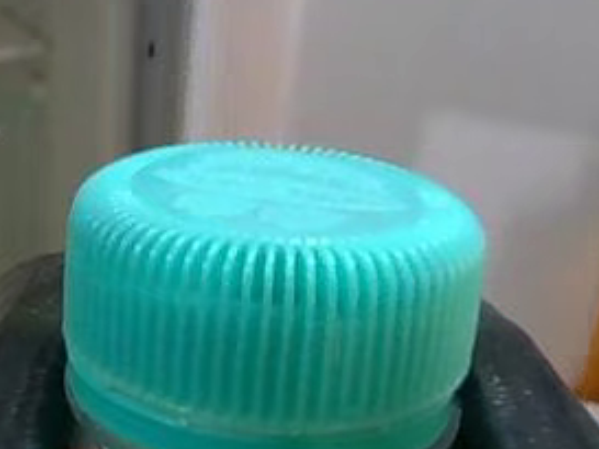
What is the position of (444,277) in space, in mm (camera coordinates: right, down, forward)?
(10, 4, 66)

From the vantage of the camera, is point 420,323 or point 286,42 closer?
point 420,323

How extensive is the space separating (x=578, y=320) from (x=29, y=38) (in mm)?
336

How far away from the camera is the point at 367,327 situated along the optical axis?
2.41 inches

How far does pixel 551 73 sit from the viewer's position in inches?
15.67

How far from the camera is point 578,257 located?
1.414 ft

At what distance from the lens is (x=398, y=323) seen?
6.3 cm

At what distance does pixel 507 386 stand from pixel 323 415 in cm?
1.9

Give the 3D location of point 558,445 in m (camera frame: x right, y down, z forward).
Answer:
(0.019, 0.016, 0.068)

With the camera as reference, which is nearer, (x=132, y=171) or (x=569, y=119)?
(x=132, y=171)

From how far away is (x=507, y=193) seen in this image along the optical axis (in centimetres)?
42.8

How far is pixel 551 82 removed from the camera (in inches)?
15.73

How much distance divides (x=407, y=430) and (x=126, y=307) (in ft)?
0.074

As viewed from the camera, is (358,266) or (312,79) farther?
(312,79)

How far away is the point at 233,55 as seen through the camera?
385 millimetres

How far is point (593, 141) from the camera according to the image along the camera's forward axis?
1.335ft

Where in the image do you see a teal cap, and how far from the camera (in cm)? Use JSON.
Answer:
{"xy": [273, 301], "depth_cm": 5.9}
